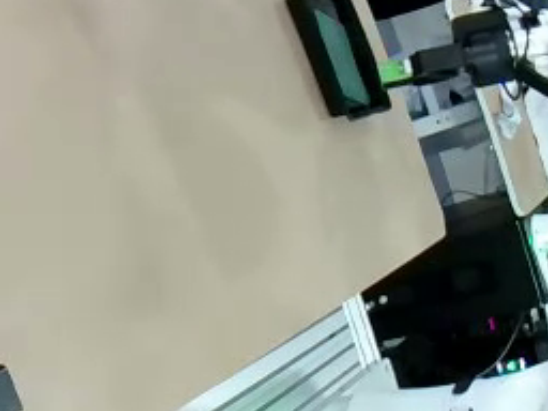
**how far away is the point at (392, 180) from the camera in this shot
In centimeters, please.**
around 105.6 centimeters

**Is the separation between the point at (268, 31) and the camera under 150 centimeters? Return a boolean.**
true

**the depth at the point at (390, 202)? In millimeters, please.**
around 1030 millimeters

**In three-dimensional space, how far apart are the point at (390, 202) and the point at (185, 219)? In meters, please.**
around 0.417 meters

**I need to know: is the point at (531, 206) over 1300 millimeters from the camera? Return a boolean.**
true

